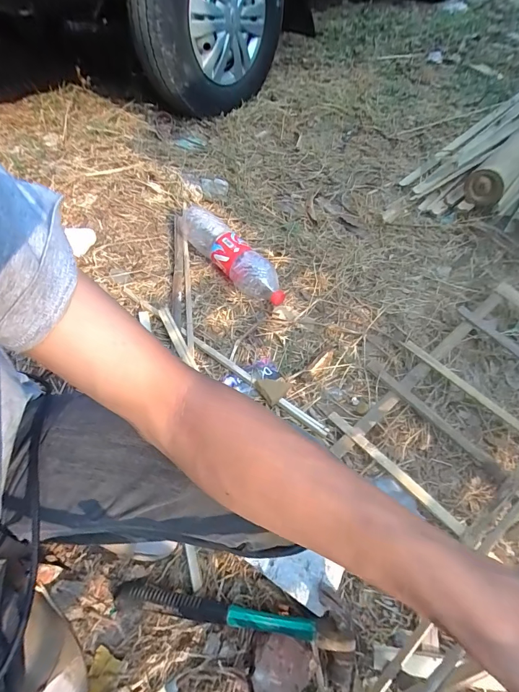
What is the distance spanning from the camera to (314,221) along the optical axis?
0.94 metres

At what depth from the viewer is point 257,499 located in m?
0.24

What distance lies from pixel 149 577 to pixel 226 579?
116 mm

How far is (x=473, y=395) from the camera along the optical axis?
2.139ft

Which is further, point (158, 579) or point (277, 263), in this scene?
point (277, 263)

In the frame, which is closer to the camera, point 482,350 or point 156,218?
point 482,350

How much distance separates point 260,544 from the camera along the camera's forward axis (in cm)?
30.4

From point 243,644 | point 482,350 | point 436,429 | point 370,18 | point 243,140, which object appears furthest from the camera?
point 370,18

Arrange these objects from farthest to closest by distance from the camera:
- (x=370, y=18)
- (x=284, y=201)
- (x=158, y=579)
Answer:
1. (x=370, y=18)
2. (x=284, y=201)
3. (x=158, y=579)

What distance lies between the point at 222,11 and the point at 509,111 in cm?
91.1

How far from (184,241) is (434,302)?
575mm

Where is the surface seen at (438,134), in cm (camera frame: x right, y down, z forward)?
(55.2, -65.6, 114.1)

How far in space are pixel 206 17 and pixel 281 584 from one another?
138.1cm

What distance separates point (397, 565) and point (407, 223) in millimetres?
889

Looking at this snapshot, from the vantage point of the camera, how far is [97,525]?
357 mm

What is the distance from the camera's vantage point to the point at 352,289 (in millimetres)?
814

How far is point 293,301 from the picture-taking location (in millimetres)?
818

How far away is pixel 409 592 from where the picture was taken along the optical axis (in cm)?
19.1

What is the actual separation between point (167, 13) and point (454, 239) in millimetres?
975

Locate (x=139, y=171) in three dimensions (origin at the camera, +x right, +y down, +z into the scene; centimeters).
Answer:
(-32.1, -46.6, 98.3)

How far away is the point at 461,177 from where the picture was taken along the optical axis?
0.95m

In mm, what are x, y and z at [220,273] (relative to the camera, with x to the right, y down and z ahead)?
(-89, -164, 831)

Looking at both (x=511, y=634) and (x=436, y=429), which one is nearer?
(x=511, y=634)
